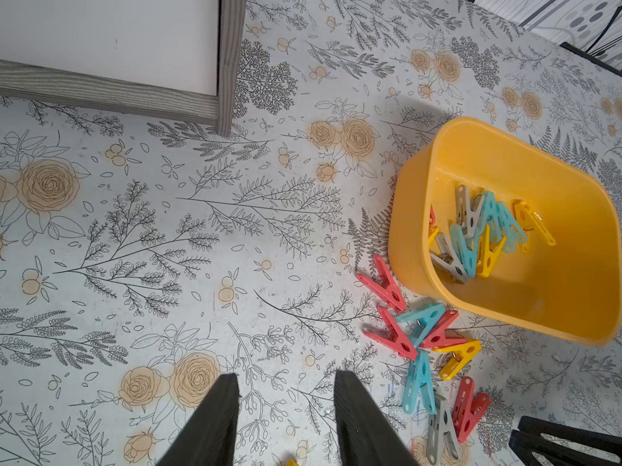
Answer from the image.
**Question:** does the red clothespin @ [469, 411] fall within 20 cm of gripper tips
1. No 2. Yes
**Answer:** 1

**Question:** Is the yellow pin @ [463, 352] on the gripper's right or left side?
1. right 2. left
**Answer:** 1

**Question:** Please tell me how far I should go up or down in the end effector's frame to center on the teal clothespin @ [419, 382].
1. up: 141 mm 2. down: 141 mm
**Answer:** 2

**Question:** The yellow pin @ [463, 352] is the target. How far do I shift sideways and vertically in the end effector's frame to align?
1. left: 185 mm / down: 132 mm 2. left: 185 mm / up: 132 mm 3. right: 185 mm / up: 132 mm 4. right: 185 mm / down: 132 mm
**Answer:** 4

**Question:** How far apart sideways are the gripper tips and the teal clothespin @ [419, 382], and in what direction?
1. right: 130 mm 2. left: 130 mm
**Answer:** 1

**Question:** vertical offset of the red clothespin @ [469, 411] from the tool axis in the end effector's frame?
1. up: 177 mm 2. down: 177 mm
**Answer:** 2

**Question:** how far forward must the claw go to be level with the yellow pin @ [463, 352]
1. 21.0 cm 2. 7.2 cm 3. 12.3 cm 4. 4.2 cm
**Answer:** 3

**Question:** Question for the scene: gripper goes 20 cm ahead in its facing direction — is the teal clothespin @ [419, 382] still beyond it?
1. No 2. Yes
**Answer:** 1

